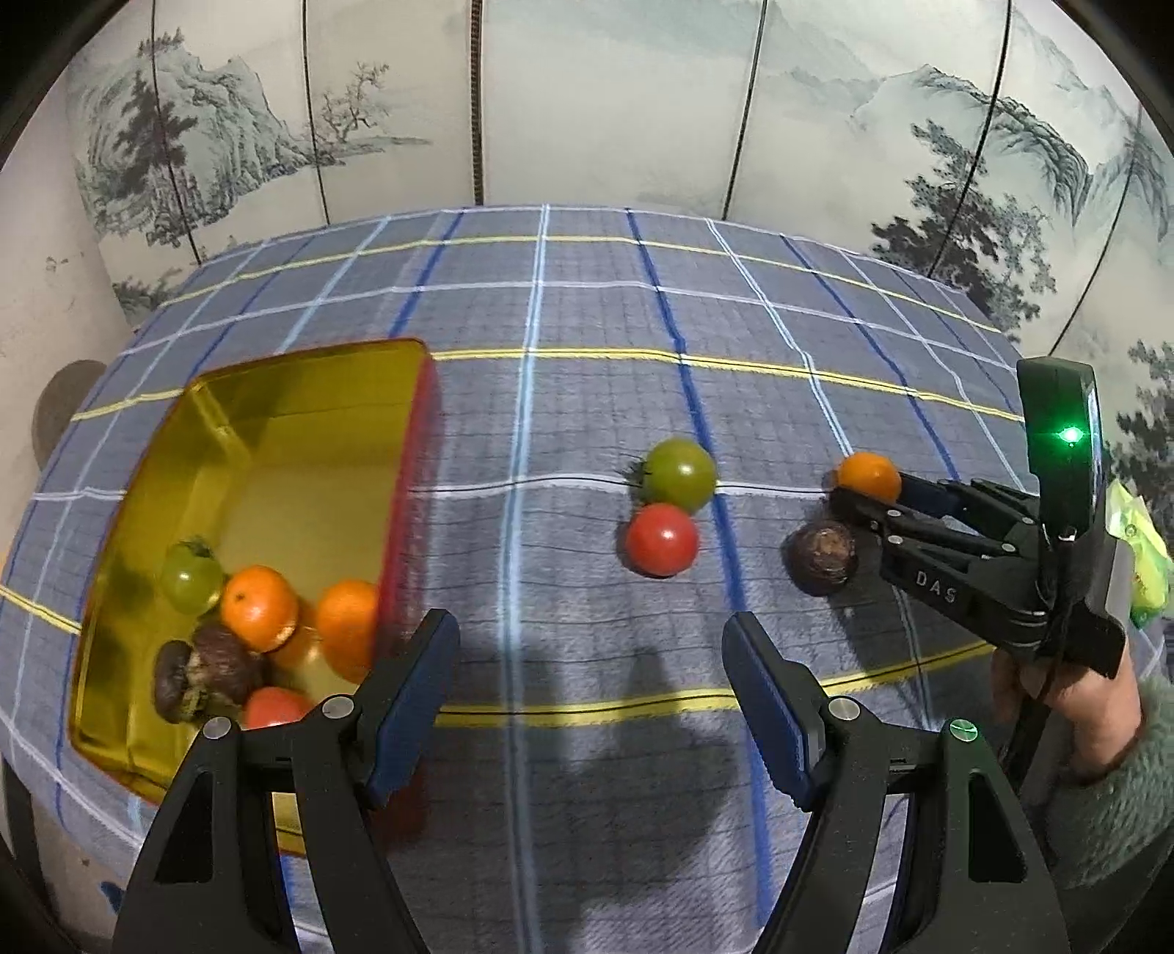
If someone named the wrong side of the green fruit at pixel (679, 468) for the orange fruit at pixel (258, 604) from the camera's view, which side would the error say: right or left? -> right
If this camera image were flipped horizontally once, which side of the dark brown wrinkled round fruit at pixel (821, 558) would the orange fruit at pixel (258, 604) be on: right or left? -> right
